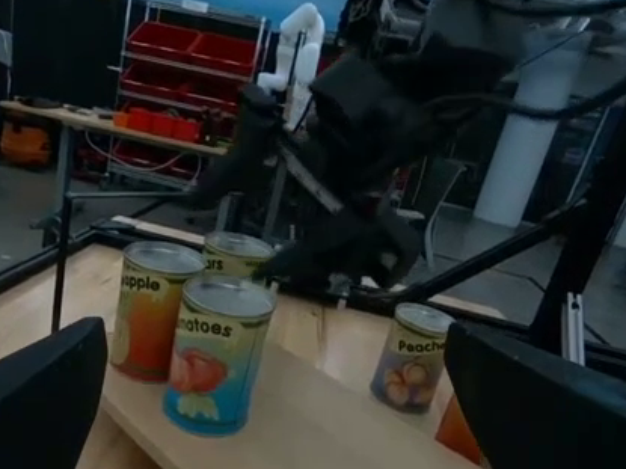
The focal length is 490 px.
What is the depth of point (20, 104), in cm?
337.2
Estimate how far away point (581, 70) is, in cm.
473.3
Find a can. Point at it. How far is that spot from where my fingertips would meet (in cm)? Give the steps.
Where the fingertips would meet: at (288, 347), depth: about 11.0 cm
Can: at (228, 305), depth: about 33.7 cm
Forward = object depth - fingertip depth = 33.7 - 11.0 = 22.7 cm
Right of the fingertips: about -2.0 cm
Down from the fingertips: about 1.1 cm
Distance = sqrt(forward^2 + right^2 + down^2) = sqrt(22.7^2 + (-2.0)^2 + 1.1^2) = 22.8 cm
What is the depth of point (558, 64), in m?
4.73
